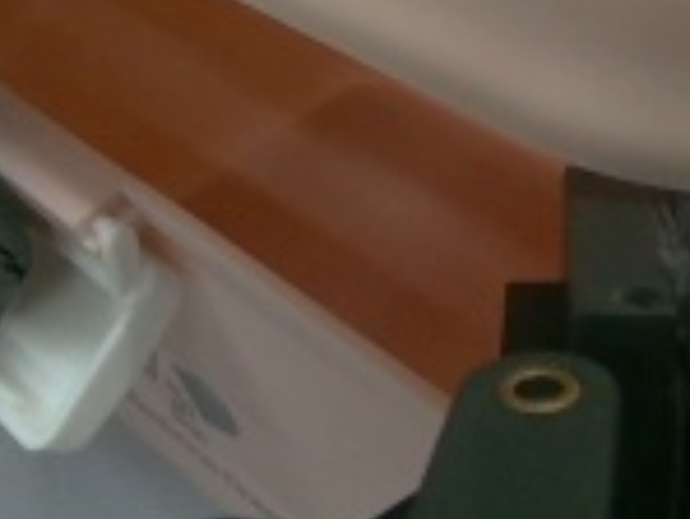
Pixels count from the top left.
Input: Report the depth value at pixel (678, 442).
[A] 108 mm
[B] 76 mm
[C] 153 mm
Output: [B]
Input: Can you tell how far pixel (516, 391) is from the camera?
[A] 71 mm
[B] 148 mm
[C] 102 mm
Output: [A]
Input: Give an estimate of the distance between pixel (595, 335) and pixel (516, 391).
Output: 9 mm.
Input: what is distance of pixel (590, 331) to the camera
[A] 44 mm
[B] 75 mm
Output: [B]
